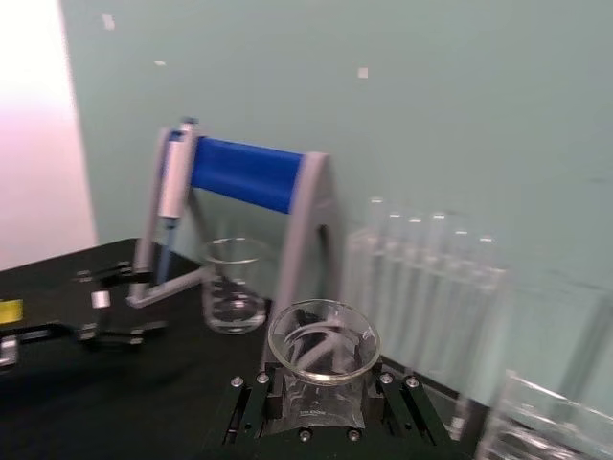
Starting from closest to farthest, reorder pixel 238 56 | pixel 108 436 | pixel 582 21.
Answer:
pixel 582 21
pixel 108 436
pixel 238 56

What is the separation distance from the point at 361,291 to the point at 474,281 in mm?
137

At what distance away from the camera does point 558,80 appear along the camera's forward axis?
32.2 centimetres

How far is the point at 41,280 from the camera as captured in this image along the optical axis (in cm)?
64.0

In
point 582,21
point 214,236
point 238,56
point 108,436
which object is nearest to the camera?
point 582,21

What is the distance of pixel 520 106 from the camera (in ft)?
1.131

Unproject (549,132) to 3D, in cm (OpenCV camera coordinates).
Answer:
(22.0, -8.8, 33.6)

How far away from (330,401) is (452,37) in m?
0.365

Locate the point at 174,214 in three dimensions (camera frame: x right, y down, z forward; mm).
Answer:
(-174, -22, 506)

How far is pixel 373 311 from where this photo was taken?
505mm

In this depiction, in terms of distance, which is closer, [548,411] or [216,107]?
[548,411]

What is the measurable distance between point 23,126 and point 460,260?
3.208 ft

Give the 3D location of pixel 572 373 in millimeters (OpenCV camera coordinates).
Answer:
(268, 143, 373)

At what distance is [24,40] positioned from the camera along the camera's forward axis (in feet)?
2.695

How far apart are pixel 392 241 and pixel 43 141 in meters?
0.902

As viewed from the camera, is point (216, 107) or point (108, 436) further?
point (216, 107)

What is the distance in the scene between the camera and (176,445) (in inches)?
14.47

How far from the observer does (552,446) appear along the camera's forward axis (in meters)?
0.373

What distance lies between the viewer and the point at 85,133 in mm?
938

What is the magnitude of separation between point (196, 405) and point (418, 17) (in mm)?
475

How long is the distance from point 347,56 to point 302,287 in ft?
1.086

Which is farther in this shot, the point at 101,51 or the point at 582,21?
the point at 101,51

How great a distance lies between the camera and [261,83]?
0.538 metres
